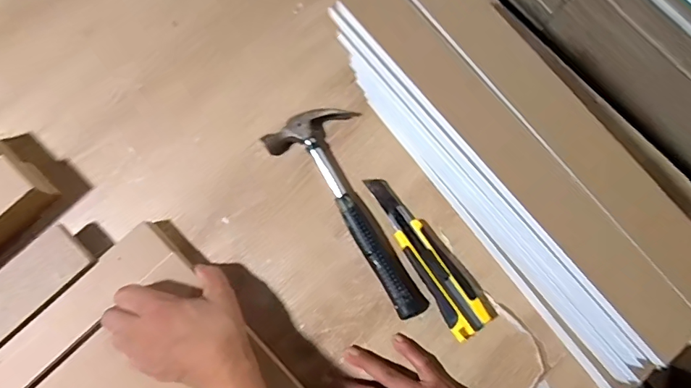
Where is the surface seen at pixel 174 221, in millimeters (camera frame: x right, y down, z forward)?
(-171, 27, 461)

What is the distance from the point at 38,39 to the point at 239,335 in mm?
387

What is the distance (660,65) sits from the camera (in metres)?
0.711

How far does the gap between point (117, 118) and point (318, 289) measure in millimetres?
275

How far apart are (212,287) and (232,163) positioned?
12.8 cm

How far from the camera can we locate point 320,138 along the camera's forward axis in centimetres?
47.9

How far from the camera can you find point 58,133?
47.5cm

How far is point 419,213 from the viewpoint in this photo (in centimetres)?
48.1

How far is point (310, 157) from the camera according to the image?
0.466m

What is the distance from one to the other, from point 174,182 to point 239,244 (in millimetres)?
92

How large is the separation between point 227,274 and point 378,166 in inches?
7.42

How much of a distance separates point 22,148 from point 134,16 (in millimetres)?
179

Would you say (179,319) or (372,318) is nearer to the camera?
(179,319)

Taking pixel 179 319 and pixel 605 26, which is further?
pixel 605 26

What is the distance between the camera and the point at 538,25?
2.785ft

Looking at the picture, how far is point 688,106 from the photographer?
721 mm

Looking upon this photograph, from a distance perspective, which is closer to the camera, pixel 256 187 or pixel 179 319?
pixel 179 319

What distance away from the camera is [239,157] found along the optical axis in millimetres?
470

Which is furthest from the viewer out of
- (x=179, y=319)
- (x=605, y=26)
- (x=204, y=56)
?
(x=605, y=26)

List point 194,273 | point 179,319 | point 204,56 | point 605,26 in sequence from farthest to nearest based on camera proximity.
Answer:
point 605,26 > point 204,56 > point 194,273 > point 179,319

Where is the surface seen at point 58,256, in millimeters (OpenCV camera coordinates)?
(-260, 57, 418)

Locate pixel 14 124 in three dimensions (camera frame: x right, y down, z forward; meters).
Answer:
(-0.339, -0.071, 0.473)

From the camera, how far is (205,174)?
1.537 feet
